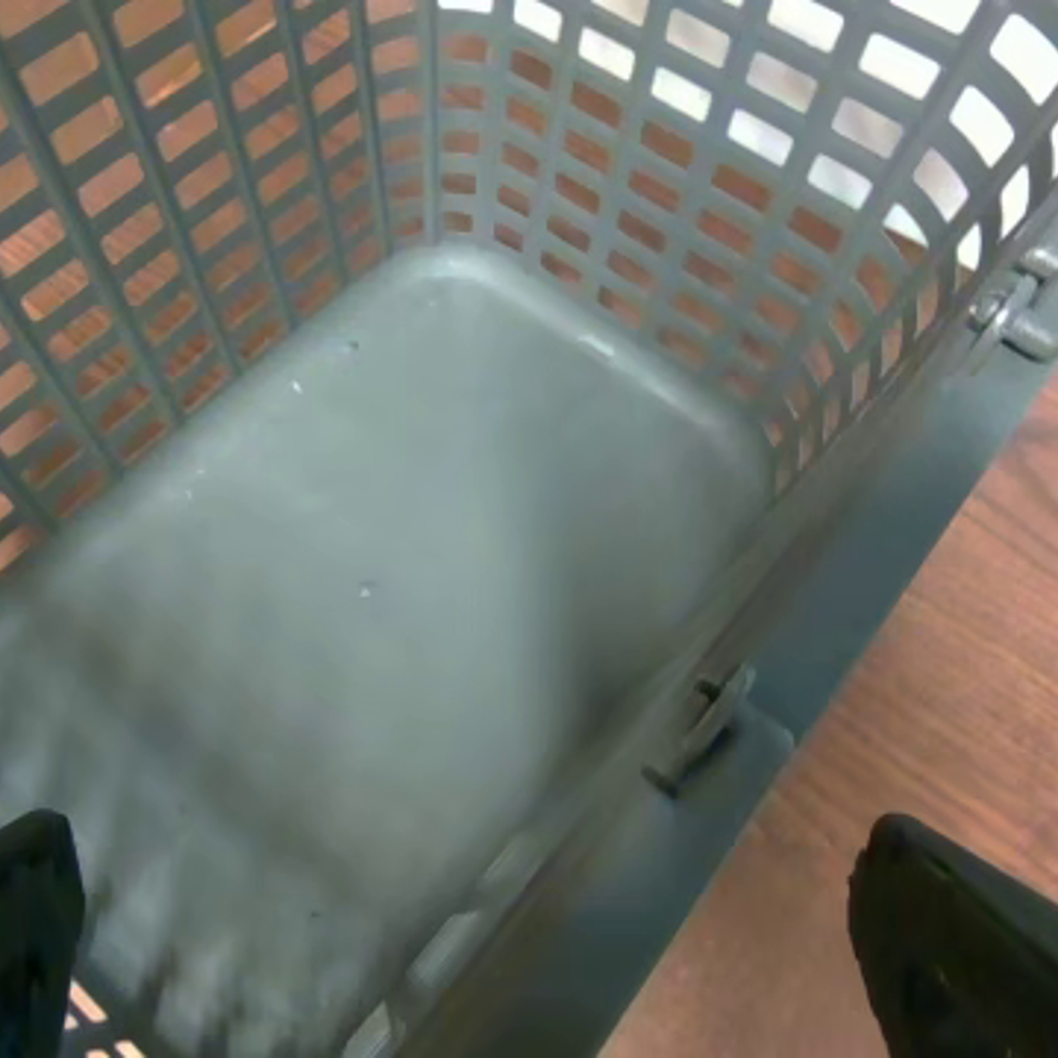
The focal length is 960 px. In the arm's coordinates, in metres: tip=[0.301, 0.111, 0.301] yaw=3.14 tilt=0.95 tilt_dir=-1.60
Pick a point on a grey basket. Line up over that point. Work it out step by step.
Grey basket: pixel (462, 310)
Spot straight below the gripper: (428, 998)
Offset right in the image: about 0.010 m
Offset up in the image: about 0.320 m
Image right, in the arm's axes = (cos(yaw), sin(yaw)) = (cos(3.14), sin(3.14)) = (-1.000, 0.002)
Image up, in the arm's axes = (-sin(yaw), cos(yaw)) = (-0.002, -1.000)
Move = offset right * image right + offset up * image up = 0.010 * (-1.000, 0.002) + 0.320 * (-0.002, -1.000) = (-0.011, -0.320) m
Goal = tip + move = (0.301, 0.111) + (-0.011, -0.320) = (0.290, -0.209) m
Distance to move = sqrt((-0.011)^2 + (-0.320)^2) = 0.320 m
Lined up before the move (within 0.02 m)? 0.320 >= 0.02, so no
